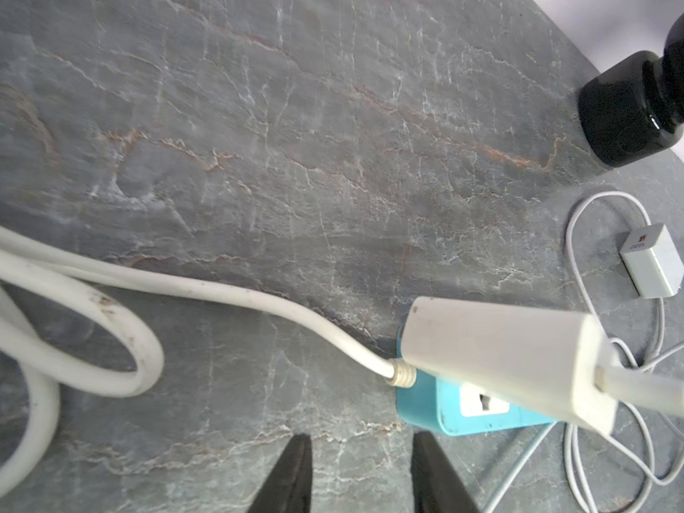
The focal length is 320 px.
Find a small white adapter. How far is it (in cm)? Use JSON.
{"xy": [650, 255], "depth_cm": 29.9}
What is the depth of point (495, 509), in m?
0.191
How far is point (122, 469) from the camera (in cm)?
11.3
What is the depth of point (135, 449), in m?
0.116
